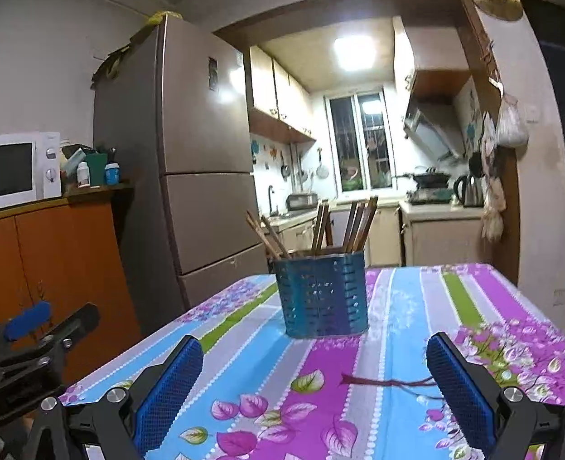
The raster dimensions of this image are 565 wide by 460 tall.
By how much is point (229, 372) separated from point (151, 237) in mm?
744

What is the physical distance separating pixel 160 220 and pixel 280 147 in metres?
2.61

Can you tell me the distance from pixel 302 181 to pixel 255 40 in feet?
7.15

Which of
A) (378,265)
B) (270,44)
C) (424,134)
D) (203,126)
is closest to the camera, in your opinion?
(203,126)

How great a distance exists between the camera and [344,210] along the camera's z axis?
3.08 m

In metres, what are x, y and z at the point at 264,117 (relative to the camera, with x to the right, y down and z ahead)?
(-0.167, -0.942, 2.222)

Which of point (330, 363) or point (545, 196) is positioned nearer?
point (330, 363)

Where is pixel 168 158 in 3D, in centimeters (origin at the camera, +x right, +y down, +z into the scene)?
(-39.4, -24.9, 88.5)

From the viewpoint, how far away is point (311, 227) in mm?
2377

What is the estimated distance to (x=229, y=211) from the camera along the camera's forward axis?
1171mm

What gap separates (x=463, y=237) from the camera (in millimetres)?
1359

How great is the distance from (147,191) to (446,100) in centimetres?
219.1

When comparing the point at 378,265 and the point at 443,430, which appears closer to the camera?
the point at 443,430

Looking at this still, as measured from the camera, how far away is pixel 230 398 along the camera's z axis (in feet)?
1.01

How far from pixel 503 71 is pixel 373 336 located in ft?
4.78

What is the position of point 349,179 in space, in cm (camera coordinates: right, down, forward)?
(85.5, -66.0, 353.9)

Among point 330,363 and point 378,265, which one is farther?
point 378,265

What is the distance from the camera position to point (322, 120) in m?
3.42

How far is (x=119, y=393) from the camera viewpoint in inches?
2.60

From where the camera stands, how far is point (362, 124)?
335.4 centimetres

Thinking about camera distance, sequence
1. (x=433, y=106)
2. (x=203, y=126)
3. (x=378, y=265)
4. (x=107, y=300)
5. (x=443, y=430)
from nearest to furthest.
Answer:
1. (x=443, y=430)
2. (x=107, y=300)
3. (x=203, y=126)
4. (x=433, y=106)
5. (x=378, y=265)

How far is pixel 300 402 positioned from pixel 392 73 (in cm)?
345.8

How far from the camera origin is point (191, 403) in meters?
0.30
